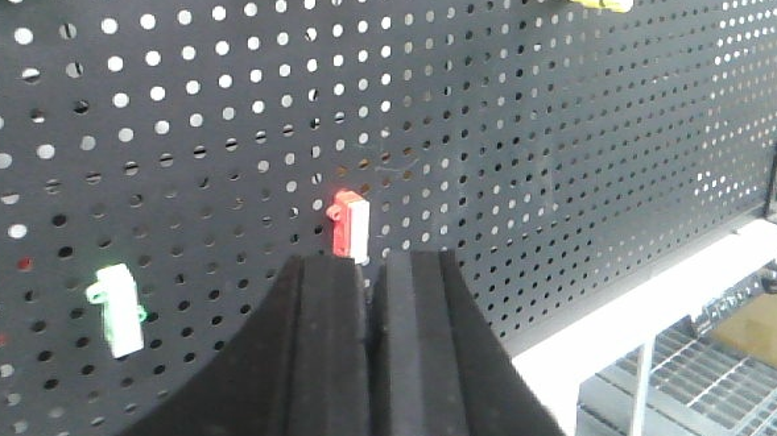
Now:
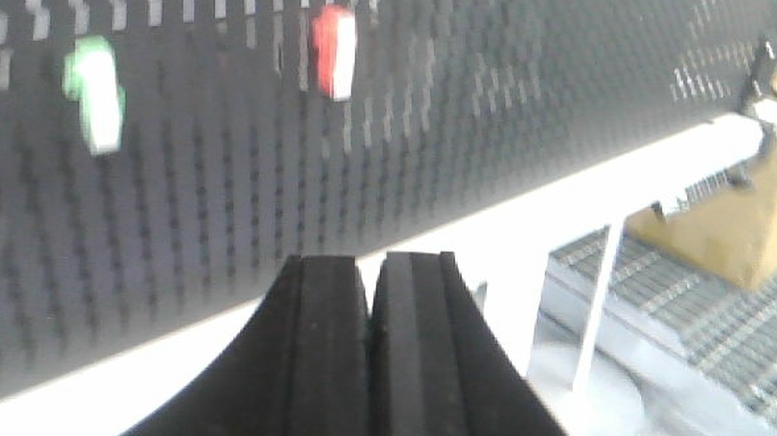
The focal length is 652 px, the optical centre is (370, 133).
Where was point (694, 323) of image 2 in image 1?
[743, 416]
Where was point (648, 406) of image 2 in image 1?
out of view
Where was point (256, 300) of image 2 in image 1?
out of view
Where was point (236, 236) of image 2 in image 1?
hidden
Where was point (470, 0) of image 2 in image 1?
[477, 148]
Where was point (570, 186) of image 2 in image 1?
[597, 309]
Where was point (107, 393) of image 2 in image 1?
out of view
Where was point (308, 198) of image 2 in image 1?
hidden
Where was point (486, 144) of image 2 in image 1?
[506, 281]
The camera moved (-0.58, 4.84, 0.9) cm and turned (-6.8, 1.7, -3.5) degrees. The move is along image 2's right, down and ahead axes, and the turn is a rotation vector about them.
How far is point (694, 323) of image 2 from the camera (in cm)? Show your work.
Same point in image 1: (743, 416)
Lens distortion: small
Corrected for the turn = (743, 416) rotated by (6.8, -1.7, 3.5) degrees = (688, 345)
Shift in y = 345 - 323 = 22 px
Pixels from centre = 345 - 133 = 212 px
Depth = (focal length · move down - pixels from centre · move ahead) / shift = (652 · 4.84 - 212 · 0.9) / 22 = (3155.68 - 190.8) / 22 = 2964.88 / 22 = 134.8 cm
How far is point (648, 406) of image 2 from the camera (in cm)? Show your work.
Same point in image 1: out of view, so can't triangulate
Depth by eye ≈ 142.2 cm
